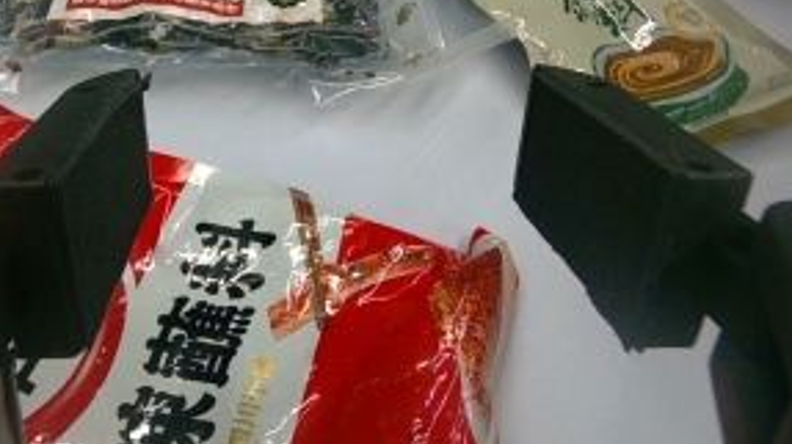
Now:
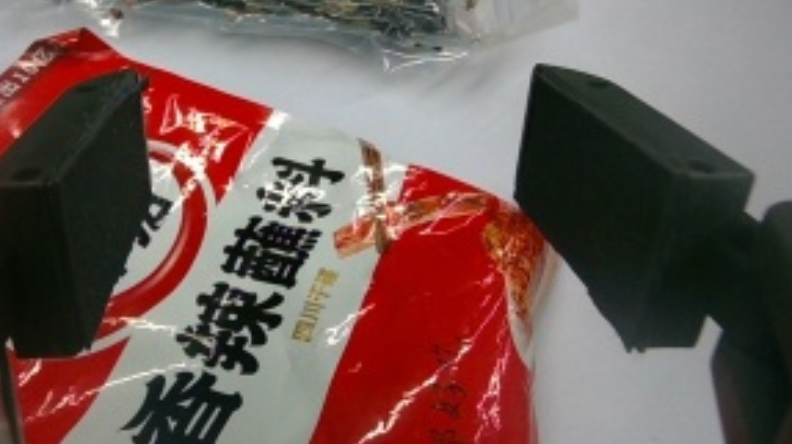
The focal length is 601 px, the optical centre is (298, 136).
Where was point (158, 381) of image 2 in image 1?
out of view
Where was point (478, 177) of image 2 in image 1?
[421, 224]
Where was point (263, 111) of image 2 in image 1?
[184, 167]
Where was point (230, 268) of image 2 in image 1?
[154, 367]
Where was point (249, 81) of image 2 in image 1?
[167, 133]
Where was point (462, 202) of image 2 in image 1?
[405, 259]
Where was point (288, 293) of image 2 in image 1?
[220, 393]
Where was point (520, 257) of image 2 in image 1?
[472, 325]
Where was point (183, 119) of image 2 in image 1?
hidden
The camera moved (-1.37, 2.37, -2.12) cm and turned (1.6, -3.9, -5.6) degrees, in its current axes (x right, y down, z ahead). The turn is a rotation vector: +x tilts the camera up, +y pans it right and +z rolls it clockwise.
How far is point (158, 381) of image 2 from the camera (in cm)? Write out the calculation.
Same point in image 1: out of view, so can't triangulate
Depth: about 15.8 cm
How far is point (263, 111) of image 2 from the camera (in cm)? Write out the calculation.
Same point in image 1: (184, 167)
Lens distortion: small
With the camera's turn undone = (184, 167) rotated by (-1.6, 3.9, 5.6) degrees = (222, 174)
Shift in y = 174 - 111 = 63 px
Pixels from centre = 174 - 136 = 38 px
Depth = (focal length * move down - pixels from centre * move ahead) / shift = (601 * 2.37 - 38 * (-2.12)) / 63 = (1424.37 - (-80.56)) / 63 = 1504.93 / 63 = 23.9 cm
